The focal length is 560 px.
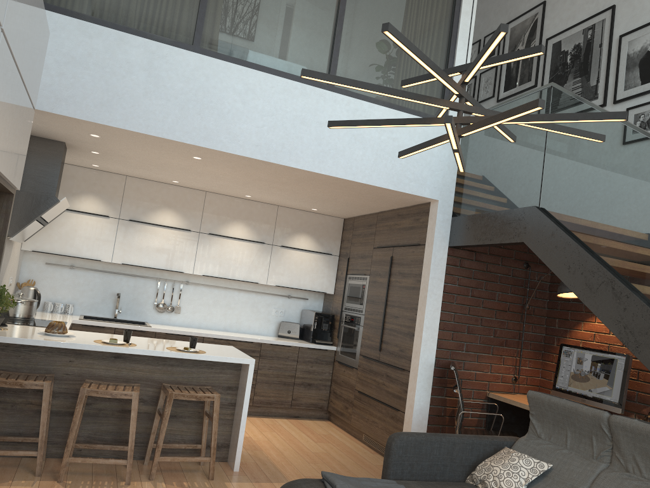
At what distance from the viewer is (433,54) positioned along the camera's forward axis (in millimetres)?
5145

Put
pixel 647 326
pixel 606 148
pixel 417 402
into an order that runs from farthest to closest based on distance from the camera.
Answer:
pixel 417 402, pixel 606 148, pixel 647 326

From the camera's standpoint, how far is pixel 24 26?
82.1 inches

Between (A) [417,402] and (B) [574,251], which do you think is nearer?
(B) [574,251]

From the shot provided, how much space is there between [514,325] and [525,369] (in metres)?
0.44

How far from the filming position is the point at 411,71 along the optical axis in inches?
199

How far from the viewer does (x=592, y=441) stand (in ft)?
10.6

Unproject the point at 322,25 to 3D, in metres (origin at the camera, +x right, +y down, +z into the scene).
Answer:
(-0.02, -1.84, 4.74)

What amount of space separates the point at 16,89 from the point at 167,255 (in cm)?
413

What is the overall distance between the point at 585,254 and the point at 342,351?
451 centimetres

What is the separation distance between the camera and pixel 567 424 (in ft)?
11.1

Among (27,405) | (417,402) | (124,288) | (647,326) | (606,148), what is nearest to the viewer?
(647,326)

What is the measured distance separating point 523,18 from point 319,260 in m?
3.69

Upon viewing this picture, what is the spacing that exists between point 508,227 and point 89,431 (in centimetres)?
349

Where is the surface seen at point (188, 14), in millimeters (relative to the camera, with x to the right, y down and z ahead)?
(-1046, -1758, 4325)

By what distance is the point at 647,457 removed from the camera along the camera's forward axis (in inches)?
114

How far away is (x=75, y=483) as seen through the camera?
361cm

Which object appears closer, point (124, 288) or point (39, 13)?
point (39, 13)

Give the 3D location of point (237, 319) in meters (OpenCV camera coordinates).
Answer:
(-1.06, 0.91, 6.76)

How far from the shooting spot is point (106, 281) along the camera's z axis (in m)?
6.23

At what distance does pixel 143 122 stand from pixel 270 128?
0.97m

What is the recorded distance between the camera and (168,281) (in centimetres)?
647
